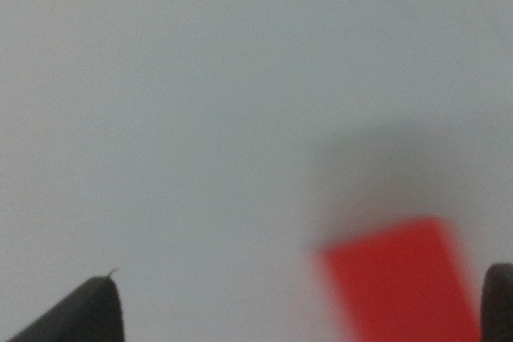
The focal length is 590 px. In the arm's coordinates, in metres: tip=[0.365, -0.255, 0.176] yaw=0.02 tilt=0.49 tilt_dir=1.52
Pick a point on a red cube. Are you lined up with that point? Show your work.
Red cube: at (403, 295)
Where the gripper would land: (290, 260)
Offset right in the image ~ 0.045 m
Offset up in the image ~ -0.015 m
Image right, in the arm's axes = (cos(yaw), sin(yaw)) = (cos(0.02), sin(0.02)) = (1.000, 0.020)
Image up, in the arm's axes = (-sin(yaw), cos(yaw)) = (-0.020, 1.000)
Move = offset right * image right + offset up * image up = 0.045 * (1.000, 0.020) + (-0.015) * (-0.020, 1.000) = (0.045, -0.014) m
Goal = tip + move = (0.365, -0.255) + (0.045, -0.014) = (0.410, -0.269) m
Distance to move = sqrt(0.045**2 + (-0.014)**2) = 0.047 m
Lined up (within 0.02 m)? 0.047 >= 0.02, so no
